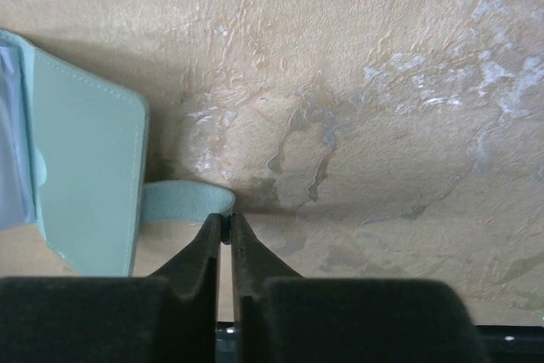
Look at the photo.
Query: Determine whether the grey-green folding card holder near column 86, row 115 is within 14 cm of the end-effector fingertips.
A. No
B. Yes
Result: B
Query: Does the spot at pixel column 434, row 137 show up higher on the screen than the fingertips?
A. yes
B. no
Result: A
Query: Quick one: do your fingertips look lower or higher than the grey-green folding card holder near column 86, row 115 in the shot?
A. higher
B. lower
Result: B
